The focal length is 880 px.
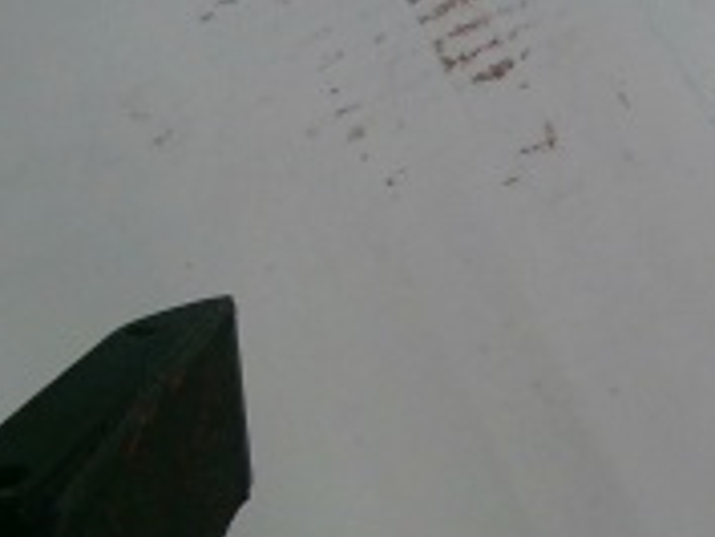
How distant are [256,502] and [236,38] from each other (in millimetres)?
168

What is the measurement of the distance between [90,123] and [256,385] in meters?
0.117

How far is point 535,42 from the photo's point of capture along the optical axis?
31.9 cm

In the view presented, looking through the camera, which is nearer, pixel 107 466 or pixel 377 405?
pixel 107 466

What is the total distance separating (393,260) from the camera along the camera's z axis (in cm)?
29.8

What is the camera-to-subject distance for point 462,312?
288 millimetres

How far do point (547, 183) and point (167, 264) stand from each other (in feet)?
0.430

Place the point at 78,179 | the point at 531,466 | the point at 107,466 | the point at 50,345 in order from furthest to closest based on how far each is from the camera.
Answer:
the point at 78,179
the point at 50,345
the point at 531,466
the point at 107,466

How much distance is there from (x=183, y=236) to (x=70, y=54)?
88 millimetres

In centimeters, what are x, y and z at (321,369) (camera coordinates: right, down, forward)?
(-1.1, 3.3, 28.9)

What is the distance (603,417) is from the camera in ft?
0.880

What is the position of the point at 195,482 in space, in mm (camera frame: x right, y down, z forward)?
(-15, 20, 86)

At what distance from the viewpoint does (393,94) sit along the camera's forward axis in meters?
0.320

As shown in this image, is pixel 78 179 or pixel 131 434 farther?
pixel 78 179

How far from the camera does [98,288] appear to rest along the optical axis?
12.27 inches

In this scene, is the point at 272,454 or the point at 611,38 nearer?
the point at 272,454

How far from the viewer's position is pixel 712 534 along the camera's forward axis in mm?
250

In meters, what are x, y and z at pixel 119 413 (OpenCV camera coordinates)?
(-0.019, 0.012, 0.075)

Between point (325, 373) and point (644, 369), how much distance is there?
0.103m

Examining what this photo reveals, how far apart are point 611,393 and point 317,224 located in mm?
114

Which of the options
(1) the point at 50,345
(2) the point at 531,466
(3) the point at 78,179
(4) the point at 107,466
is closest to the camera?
(4) the point at 107,466

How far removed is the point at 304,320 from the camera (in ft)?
0.969

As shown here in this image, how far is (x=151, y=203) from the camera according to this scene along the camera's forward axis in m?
0.319
